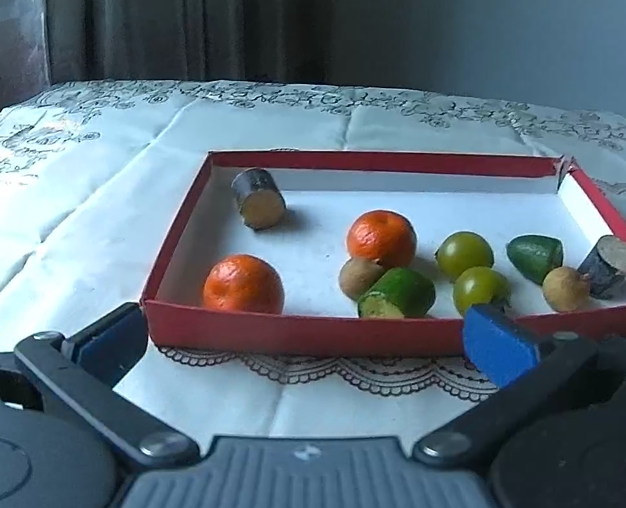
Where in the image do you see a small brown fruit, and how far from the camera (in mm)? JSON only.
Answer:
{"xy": [359, 276], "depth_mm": 273}

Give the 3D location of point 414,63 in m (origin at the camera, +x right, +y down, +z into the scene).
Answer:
(0.273, -0.504, 1.190)

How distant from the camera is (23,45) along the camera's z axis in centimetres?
64.7

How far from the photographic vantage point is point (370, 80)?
1.28 meters

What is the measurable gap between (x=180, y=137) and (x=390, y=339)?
0.34m

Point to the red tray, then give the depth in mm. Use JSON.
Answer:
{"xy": [403, 334], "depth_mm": 238}

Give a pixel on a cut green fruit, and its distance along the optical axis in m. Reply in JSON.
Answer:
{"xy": [396, 294], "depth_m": 0.247}

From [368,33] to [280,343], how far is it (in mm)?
1172

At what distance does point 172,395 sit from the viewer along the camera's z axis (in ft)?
0.75

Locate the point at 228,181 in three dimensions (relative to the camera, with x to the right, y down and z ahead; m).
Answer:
(-0.070, -0.059, 0.388)

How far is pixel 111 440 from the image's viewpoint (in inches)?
2.63

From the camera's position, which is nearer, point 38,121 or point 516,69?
point 38,121

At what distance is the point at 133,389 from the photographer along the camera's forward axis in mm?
230

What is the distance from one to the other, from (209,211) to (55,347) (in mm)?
273

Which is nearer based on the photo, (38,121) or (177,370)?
(177,370)

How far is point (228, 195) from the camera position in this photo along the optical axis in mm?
383

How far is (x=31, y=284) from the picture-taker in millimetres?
285

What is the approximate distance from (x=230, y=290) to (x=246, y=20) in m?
1.04

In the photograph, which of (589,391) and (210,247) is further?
(210,247)

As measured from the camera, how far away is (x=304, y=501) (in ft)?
0.18
